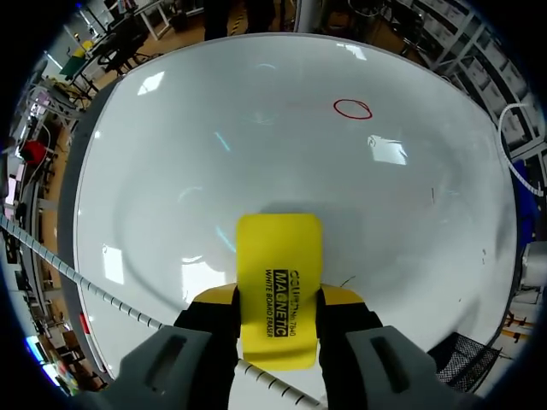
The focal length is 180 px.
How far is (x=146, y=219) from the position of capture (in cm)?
12.8

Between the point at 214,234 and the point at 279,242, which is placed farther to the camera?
the point at 214,234

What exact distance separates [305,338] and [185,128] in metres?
0.191

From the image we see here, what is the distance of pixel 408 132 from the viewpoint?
0.137 metres

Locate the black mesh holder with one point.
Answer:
[465,363]

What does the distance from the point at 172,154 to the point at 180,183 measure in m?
0.032

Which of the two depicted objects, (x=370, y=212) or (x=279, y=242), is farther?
(x=370, y=212)

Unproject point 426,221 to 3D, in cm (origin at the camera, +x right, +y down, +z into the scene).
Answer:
(13.7, 1.1, 12.4)

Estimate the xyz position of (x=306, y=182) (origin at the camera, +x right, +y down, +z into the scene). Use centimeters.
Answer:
(2.1, -2.0, 13.0)

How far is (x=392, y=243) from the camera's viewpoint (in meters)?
0.123

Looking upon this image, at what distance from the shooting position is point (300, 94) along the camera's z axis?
143mm

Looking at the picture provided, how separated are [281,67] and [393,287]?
0.239m

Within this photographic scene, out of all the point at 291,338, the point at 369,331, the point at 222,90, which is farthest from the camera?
the point at 222,90

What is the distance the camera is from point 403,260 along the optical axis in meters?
0.120

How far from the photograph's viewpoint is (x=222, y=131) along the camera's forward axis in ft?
0.452

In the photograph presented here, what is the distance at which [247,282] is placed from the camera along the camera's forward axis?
3.56 inches

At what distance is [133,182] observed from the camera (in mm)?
134

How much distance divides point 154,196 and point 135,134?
0.090 meters
